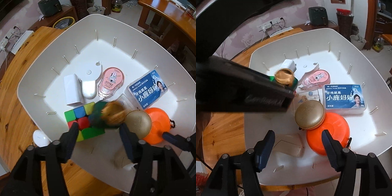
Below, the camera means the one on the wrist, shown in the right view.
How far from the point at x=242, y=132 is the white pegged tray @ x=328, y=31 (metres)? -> Roughly 0.379 meters.
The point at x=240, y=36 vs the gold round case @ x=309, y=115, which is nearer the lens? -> The gold round case @ x=309, y=115.
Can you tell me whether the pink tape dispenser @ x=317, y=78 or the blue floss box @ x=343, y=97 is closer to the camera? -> The blue floss box.
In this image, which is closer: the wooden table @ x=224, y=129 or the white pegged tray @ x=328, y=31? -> The white pegged tray.
